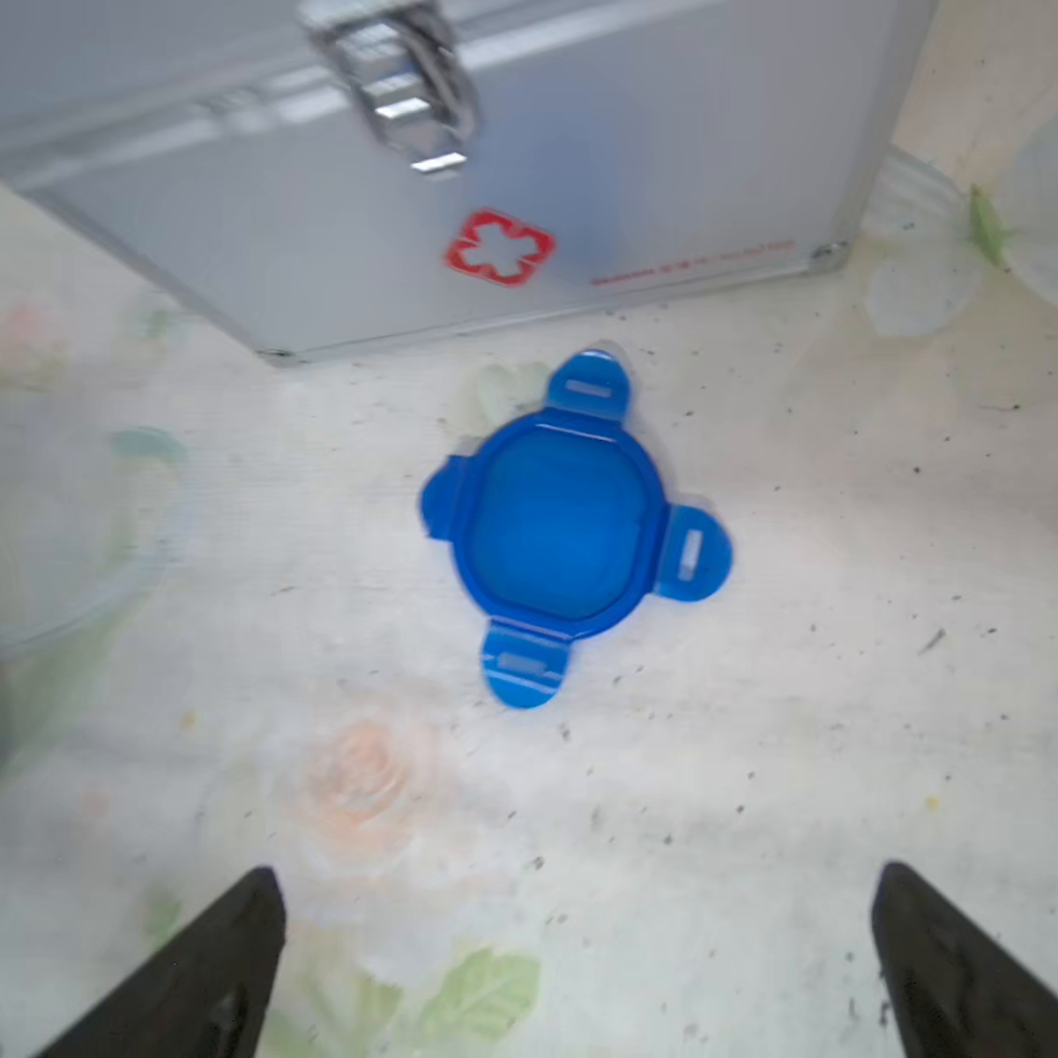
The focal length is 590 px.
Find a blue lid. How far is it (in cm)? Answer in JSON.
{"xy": [559, 531], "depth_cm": 23.7}
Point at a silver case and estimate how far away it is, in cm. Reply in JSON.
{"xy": [660, 137], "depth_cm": 16.9}
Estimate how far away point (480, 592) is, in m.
0.24
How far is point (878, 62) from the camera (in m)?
0.15
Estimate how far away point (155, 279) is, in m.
0.22
